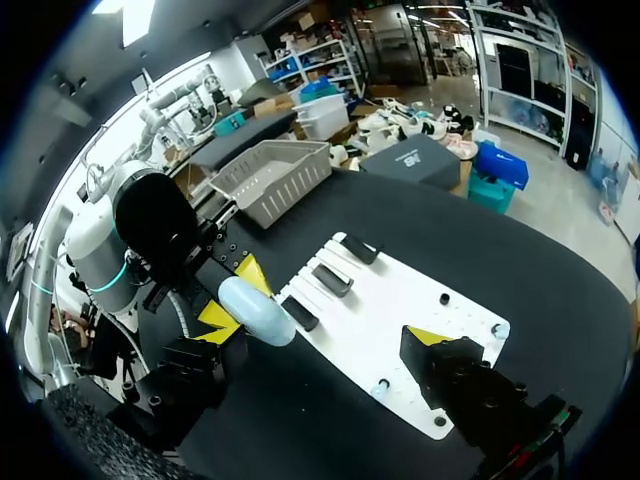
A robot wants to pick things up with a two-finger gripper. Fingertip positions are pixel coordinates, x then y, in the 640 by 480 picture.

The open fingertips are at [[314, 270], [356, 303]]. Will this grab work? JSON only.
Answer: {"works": true}

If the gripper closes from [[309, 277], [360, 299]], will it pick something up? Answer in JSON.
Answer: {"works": true}

